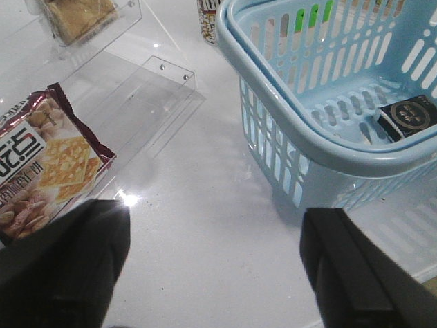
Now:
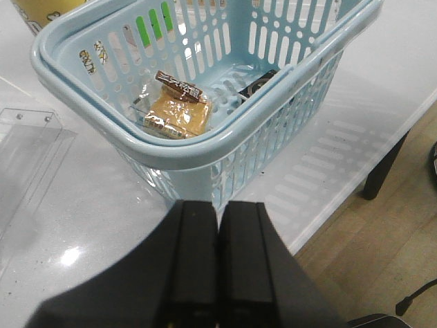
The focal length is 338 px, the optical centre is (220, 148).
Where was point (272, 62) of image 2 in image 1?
[425, 88]
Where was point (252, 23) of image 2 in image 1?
[420, 40]
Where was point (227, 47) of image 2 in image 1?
[380, 57]
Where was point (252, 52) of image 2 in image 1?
[405, 70]
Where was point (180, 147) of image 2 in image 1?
[354, 151]
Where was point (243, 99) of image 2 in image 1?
[383, 118]
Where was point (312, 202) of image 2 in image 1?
[430, 249]
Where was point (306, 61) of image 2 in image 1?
out of view
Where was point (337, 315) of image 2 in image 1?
on the gripper
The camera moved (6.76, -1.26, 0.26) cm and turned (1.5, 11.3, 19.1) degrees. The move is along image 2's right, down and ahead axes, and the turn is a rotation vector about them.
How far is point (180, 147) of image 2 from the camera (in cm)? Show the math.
Same point in image 1: (354, 151)
Lens distortion: small
With the camera's turn undone = (354, 151) rotated by (-1.5, -11.3, -19.1) degrees = (278, 128)
Parallax in x = 278 - 180 = 98 px
Pixels from centre = 278 - 220 = 58 px
Depth = (focal length * move right - pixels from centre * move ahead) / parallax = (338 * 6.76 - 58 * 0.26) / 98 = (2284.88 - 15.08) / 98 = 2269.8 / 98 = 23.2 cm
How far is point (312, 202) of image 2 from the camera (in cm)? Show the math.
Same point in image 1: (430, 249)
Lens distortion: small
With the camera's turn undone = (430, 249) rotated by (-1.5, -11.3, -19.1) degrees = (368, 191)
Parallax in x = 368 - 312 = 56 px
Pixels from centre = 368 - 220 = 148 px
Depth = (focal length * move right - pixels from centre * move ahead) / parallax = (338 * 6.76 - 148 * 0.26) / 56 = (2284.88 - 38.48) / 56 = 2246.4 / 56 = 40.1 cm
